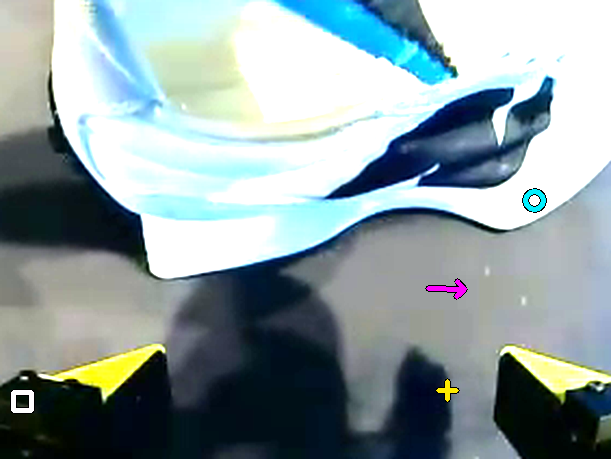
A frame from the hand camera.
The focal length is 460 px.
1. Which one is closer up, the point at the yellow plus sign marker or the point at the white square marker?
When the point at the yellow plus sign marker and the point at the white square marker are compared by distance to the camera, the closer is the point at the white square marker.
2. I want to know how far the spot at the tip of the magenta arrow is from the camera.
Relative to the camera, the spot at the tip of the magenta arrow sits at a depth of 0.194 metres.
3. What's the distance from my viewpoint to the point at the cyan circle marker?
Seen from the camera, the point at the cyan circle marker lies at a depth of 0.190 metres.
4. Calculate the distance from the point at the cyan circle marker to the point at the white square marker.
The point at the cyan circle marker and the point at the white square marker sit about 0.202 metres from each other.
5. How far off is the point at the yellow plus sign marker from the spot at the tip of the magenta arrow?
As the crow flies, the spot at the tip of the magenta arrow to the point at the yellow plus sign marker is 0.046 metres.
